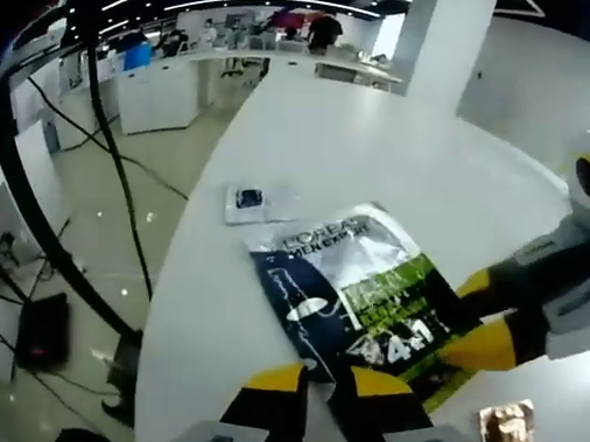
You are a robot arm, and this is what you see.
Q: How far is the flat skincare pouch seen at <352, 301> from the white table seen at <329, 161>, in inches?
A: 7.8 in
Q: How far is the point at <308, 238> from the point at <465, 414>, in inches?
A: 6.5 in
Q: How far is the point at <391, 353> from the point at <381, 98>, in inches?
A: 31.9 in
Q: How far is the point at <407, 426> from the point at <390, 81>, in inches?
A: 103.7 in
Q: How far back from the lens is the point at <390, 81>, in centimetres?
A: 204.9 cm
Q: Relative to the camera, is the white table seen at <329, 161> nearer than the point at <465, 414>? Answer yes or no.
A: no
